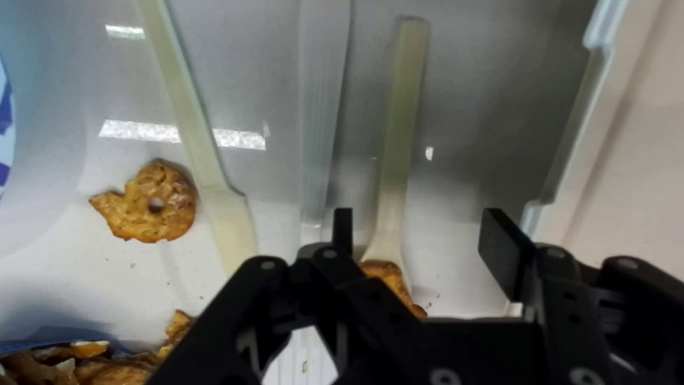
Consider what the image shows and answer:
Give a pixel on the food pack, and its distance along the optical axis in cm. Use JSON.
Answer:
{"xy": [78, 367], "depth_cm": 18.3}

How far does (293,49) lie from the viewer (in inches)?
5.57

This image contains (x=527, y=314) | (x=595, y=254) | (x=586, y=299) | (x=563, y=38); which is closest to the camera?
(x=586, y=299)

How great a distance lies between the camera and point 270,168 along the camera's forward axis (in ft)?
0.529

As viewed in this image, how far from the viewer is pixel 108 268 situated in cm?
17.7

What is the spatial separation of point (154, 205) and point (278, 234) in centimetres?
5.3

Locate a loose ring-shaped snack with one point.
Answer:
(155, 206)

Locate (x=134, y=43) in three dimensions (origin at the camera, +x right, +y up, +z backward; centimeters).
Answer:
(-7.3, 5.3, -13.7)

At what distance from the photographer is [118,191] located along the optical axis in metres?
0.161

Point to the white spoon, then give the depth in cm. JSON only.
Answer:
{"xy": [398, 133], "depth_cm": 15.9}

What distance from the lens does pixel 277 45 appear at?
0.460ft

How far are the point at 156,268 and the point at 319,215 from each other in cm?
7.9

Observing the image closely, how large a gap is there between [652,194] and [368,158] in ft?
0.431

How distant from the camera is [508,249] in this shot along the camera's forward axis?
5.54 inches

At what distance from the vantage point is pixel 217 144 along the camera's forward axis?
6.11 inches

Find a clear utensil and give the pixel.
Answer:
[321, 107]

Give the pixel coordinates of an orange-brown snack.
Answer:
(390, 280)

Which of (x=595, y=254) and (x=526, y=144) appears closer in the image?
(x=526, y=144)

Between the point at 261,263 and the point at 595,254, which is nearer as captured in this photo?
the point at 261,263

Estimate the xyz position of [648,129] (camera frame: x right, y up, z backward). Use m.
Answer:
(0.127, 0.027, -0.164)

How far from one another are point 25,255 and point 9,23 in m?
0.097

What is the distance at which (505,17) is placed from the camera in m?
0.142
